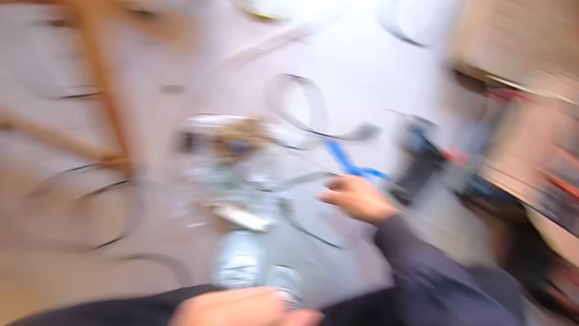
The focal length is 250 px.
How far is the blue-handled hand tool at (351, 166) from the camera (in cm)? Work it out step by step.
Opposite edges: (326, 139), (388, 179)
True size across the view ≈ 20.3 cm
Apparent size = √((388 - 326)² + (179 - 139)²) = 74 px
Distance from the camera = focal length · true size / apparent size = 250 · 20.3 / 74 = 68.6 cm
